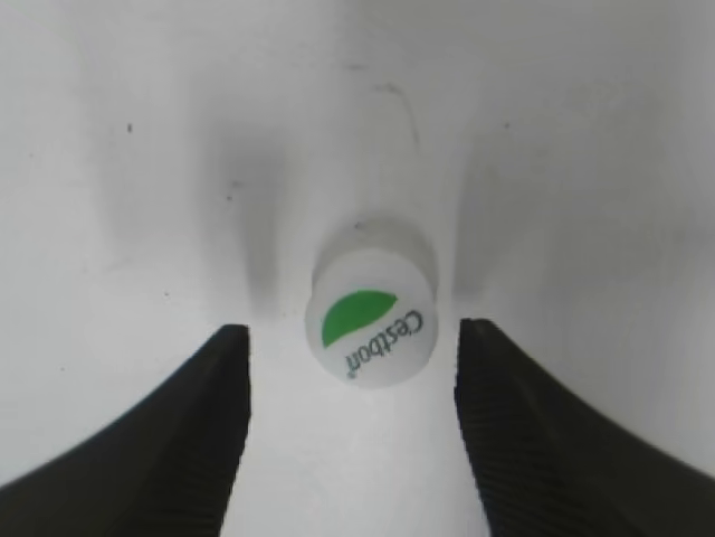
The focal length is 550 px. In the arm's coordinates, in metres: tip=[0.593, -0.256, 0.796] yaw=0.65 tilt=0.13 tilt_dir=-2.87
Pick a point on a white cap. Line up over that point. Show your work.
White cap: pixel (371, 318)
Going straight down, the gripper lands at: (355, 358)
Error right in the image: about 0.003 m
Error up in the image: about 0.010 m
Image right, in the arm's axes = (cos(yaw), sin(yaw)) = (cos(0.65), sin(0.65)) = (0.796, 0.605)
Image up, in the arm's axes = (-sin(yaw), cos(yaw)) = (-0.605, 0.796)
Move = error right * image right + error up * image up = 0.003 * (0.796, 0.605) + 0.010 * (-0.605, 0.796) = (-0.004, 0.010) m
Goal = tip + move = (0.593, -0.256) + (-0.004, 0.010) = (0.589, -0.246) m
Distance to move = sqrt((-0.004)^2 + 0.010^2) = 0.011 m
Lined up before moving (within 0.02 m)? 0.011 < 0.02, so yes
